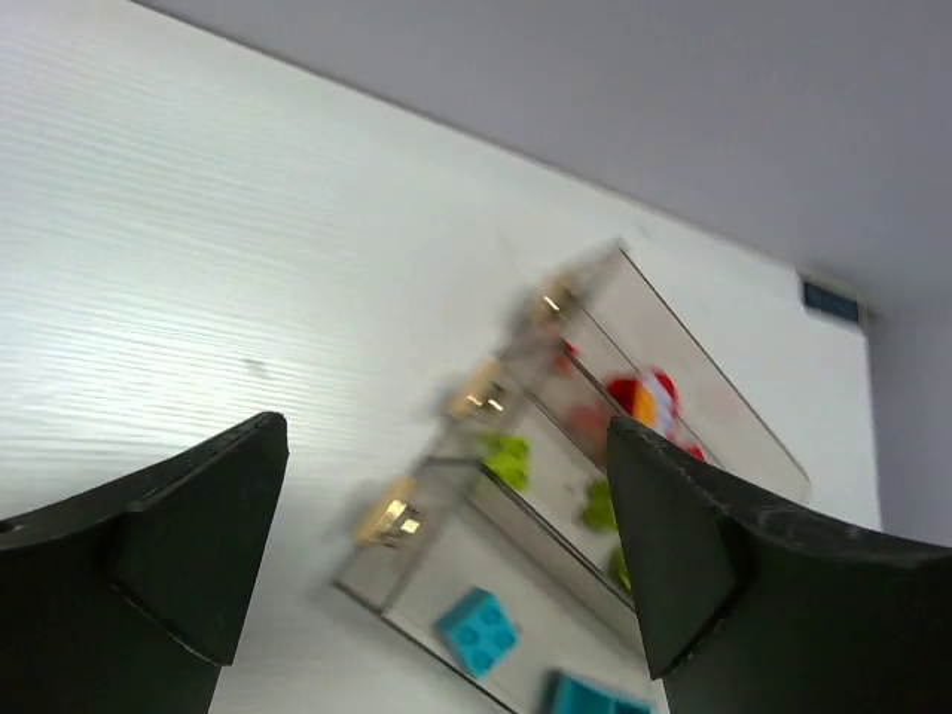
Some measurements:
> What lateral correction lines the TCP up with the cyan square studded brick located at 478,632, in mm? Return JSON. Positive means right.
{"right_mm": 12}
